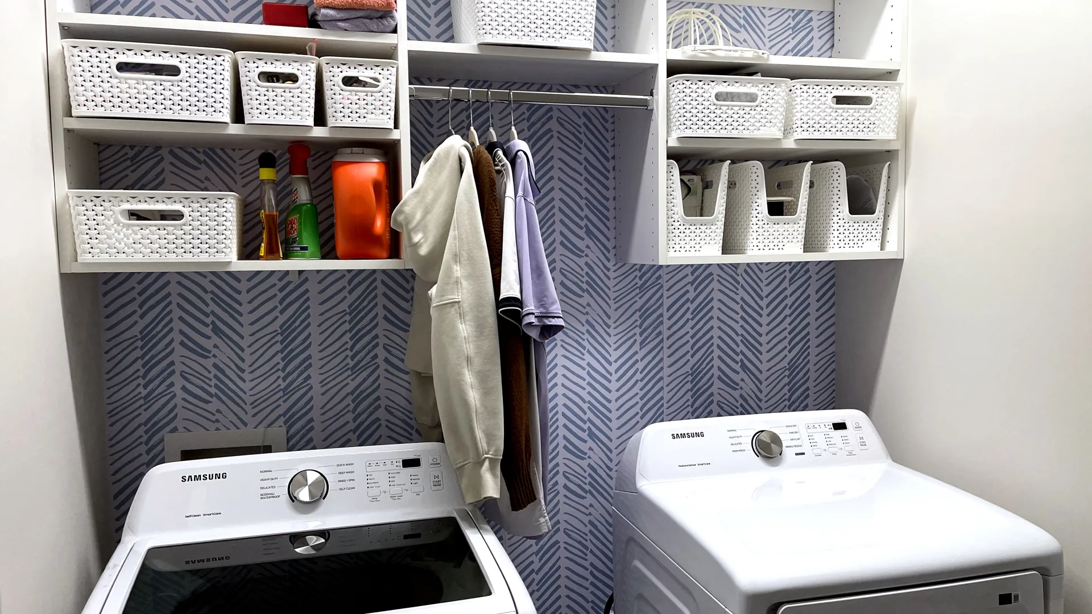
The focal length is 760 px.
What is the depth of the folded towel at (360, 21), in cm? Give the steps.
Edges: (314, 17), (397, 21)
Actual size ≈ 17.5 cm
Size in pixels = √((397 - 314)² + (21 - 17)²) = 83 px
Depth = focal length × actual size / size in pixels = 760 × 17.5 / 83 = 160.2 cm
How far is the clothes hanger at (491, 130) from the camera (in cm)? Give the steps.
Edges: (487, 89), (494, 141)
Actual size ≈ 11.9 cm
Size in pixels = √((494 - 487)² + (141 - 89)²) = 52 px
Depth = focal length × actual size / size in pixels = 760 × 11.9 / 52 = 173.9 cm
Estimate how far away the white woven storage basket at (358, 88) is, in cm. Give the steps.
Edges: (322, 90), (396, 90)
Actual size ≈ 15.5 cm
Size in pixels = 396 - 322 = 74 px
Depth = focal length × actual size / size in pixels = 760 × 15.5 / 74 = 159.2 cm
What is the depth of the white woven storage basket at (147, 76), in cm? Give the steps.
Edges: (66, 77), (233, 85)
Actual size ≈ 33.0 cm
Size in pixels = √((233 - 66)² + (85 - 77)²) = 167 px
Depth = focal length × actual size / size in pixels = 760 × 33.0 / 167 = 150.2 cm
